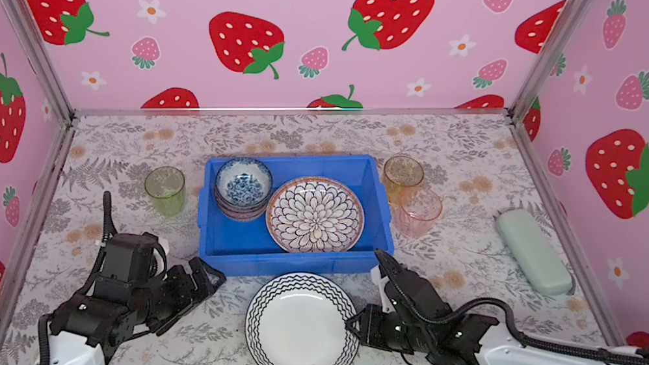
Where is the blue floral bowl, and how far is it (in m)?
(243, 182), 1.008 m
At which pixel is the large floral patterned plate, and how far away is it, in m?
(307, 215), 1.027 m
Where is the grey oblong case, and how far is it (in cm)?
(520, 230), 98.2 cm
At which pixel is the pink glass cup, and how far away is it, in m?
(419, 211), 1.044 m
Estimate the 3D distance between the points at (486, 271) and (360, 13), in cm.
60.9
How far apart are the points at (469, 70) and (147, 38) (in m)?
0.791
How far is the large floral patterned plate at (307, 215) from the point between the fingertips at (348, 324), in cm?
24.6
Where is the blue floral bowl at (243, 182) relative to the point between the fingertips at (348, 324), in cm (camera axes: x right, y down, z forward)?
-20.0, -25.3, 13.6
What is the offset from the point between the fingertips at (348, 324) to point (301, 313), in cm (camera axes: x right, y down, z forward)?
-8.6, -1.2, 2.2
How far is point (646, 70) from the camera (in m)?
0.853
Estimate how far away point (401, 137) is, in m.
1.194
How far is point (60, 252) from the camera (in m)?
0.987
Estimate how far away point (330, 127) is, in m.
1.214
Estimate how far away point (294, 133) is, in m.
1.202
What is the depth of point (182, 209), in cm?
104.4
